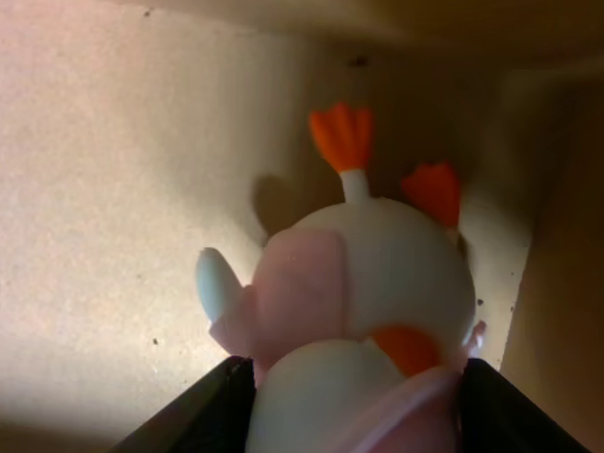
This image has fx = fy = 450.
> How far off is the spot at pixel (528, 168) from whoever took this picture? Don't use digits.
Five inches.
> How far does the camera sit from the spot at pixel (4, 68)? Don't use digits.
Five inches.
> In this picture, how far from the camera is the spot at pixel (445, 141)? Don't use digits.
Five inches.
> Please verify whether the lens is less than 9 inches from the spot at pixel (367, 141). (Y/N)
Y.
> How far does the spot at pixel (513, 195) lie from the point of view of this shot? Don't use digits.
Five inches.
